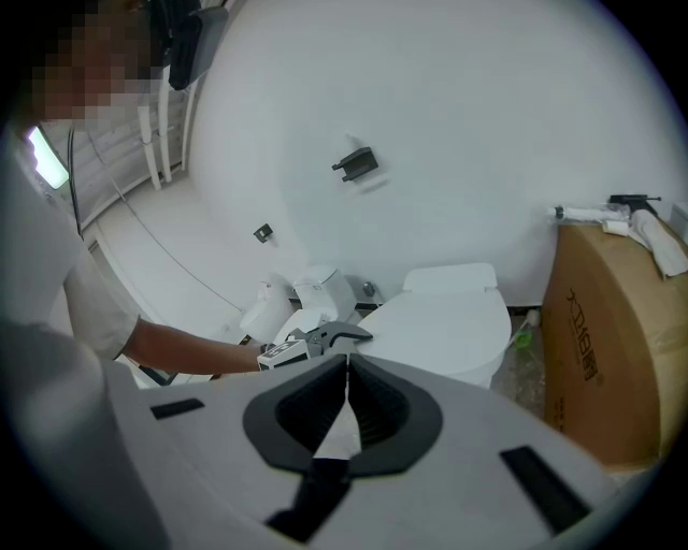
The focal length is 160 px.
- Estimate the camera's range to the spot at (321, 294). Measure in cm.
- about 102.0 centimetres
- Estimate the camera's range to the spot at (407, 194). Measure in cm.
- about 66.6 centimetres
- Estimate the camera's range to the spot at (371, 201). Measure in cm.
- about 77.7 centimetres
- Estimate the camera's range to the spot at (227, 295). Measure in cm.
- about 200.5 centimetres
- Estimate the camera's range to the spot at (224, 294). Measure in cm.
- about 197.5 centimetres
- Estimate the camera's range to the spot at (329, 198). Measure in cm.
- about 88.2 centimetres
